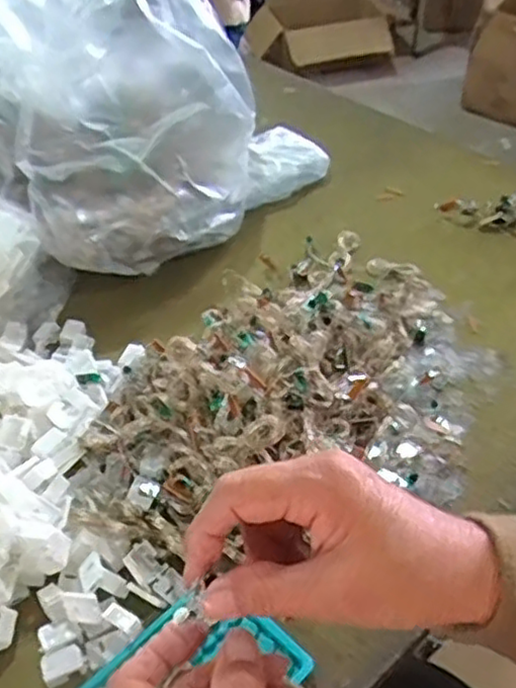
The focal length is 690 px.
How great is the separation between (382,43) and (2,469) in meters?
2.29

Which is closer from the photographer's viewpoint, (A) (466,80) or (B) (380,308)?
(B) (380,308)

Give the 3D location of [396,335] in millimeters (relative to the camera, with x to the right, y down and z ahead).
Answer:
(119, -7, 596)

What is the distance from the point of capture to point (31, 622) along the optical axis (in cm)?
45.7

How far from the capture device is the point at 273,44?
8.190 feet

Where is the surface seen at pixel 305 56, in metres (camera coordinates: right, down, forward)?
(0.164, -0.995, 2.473)

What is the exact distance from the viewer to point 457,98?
250.0 cm

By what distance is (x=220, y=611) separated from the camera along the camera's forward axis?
282mm

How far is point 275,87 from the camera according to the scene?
99.1 cm

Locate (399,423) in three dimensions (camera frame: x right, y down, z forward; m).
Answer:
(0.112, 0.064, 0.546)

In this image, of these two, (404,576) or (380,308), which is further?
(380,308)

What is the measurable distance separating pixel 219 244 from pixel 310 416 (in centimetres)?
29.0

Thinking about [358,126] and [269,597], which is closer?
[269,597]

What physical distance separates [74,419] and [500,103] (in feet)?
7.14

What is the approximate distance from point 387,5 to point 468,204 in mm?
2248

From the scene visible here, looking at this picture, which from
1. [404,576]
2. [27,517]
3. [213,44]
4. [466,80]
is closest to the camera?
[404,576]

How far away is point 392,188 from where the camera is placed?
0.81m

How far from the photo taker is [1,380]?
1.752 feet

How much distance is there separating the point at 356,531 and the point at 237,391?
237 millimetres

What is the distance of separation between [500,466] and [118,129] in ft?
1.50

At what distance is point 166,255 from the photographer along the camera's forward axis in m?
0.72

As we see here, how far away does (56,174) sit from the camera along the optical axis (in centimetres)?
63.3

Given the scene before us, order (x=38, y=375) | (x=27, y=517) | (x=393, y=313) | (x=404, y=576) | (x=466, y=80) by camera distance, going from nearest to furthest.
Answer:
(x=404, y=576) → (x=27, y=517) → (x=38, y=375) → (x=393, y=313) → (x=466, y=80)
